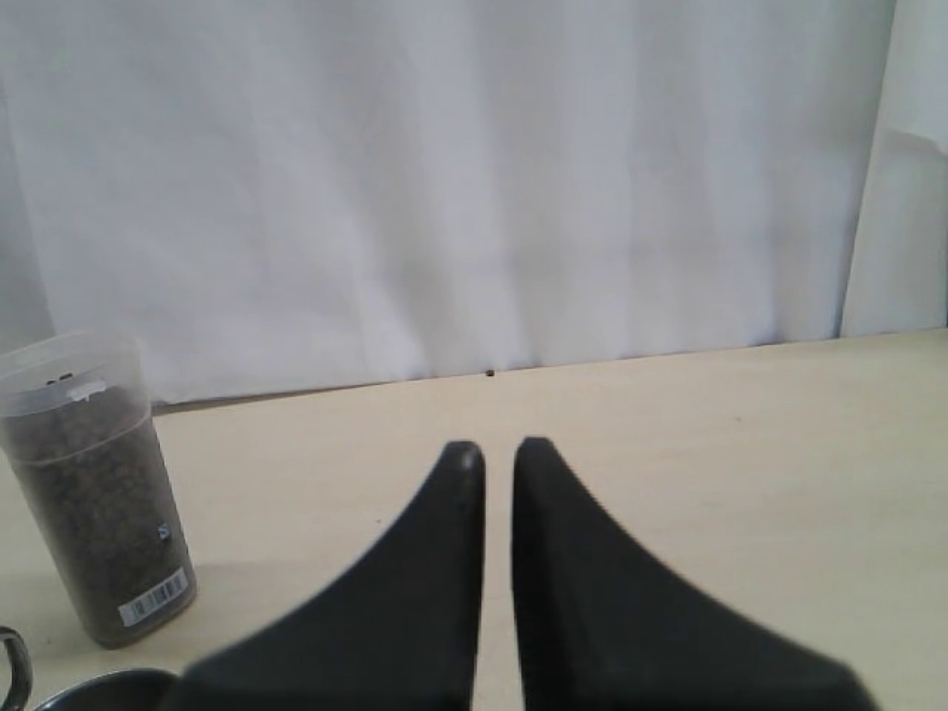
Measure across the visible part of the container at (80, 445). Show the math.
Real span ≈ 18.2 cm
Opposite edges: (53, 338), (131, 642)
Span in pixels = √((131 - 53)² + (642 - 338)²) = 314 px
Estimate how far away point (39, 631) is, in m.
0.449
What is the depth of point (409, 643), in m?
0.060
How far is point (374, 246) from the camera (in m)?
0.679
